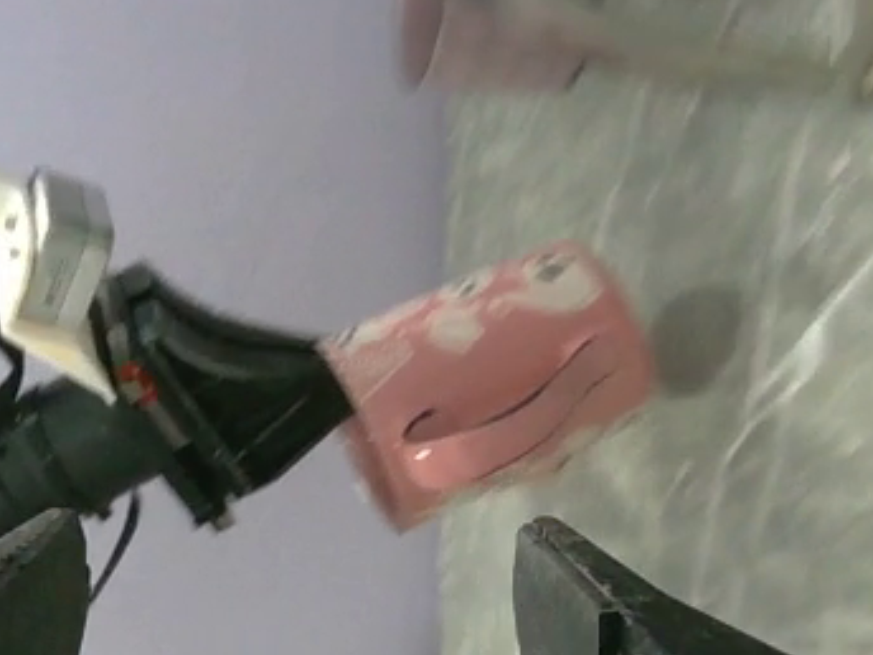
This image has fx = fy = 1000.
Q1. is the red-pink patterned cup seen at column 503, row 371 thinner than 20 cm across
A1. yep

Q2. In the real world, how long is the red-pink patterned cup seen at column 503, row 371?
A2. 11.9 cm

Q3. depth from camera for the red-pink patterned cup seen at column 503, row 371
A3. 37.4 cm

